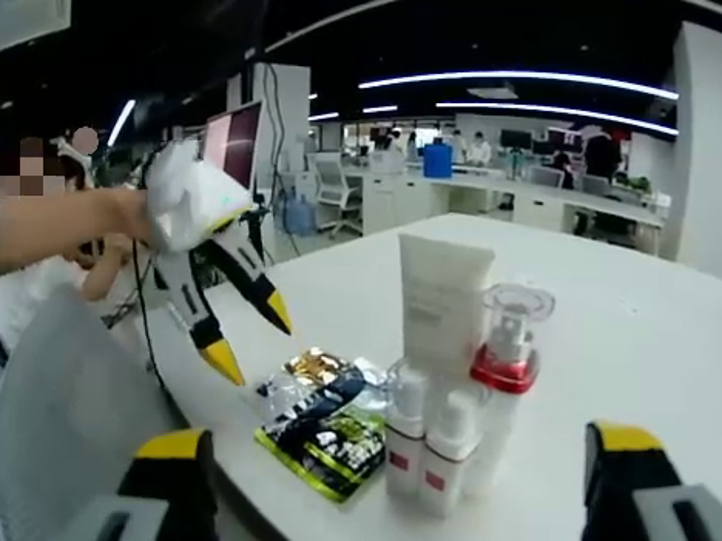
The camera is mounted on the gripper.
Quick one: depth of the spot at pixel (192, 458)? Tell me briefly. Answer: 0.08 metres from the camera.
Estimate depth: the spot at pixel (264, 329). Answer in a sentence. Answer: It's about 0.46 metres away.
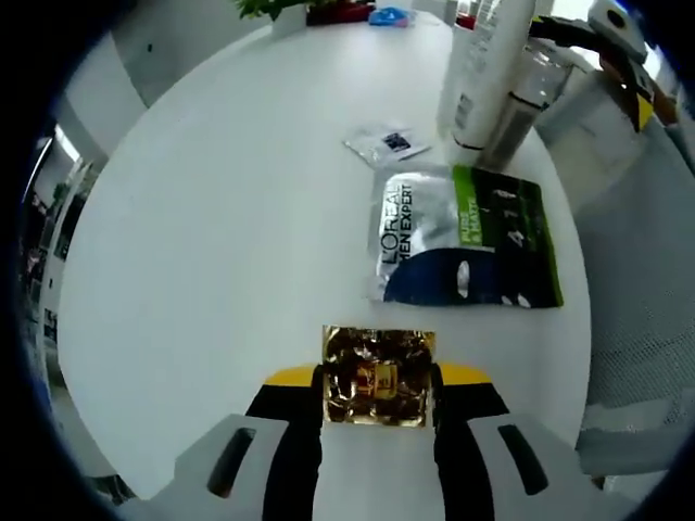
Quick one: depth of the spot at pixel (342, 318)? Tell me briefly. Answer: 0.14 metres from the camera.
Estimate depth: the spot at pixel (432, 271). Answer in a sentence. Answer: It's about 0.15 metres away.
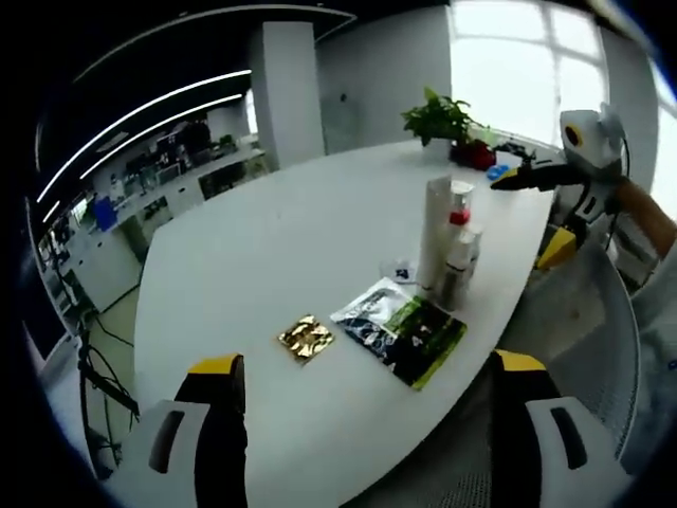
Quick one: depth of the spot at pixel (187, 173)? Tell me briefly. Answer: 2.14 metres from the camera.
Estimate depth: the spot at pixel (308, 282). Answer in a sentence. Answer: It's about 0.38 metres away.
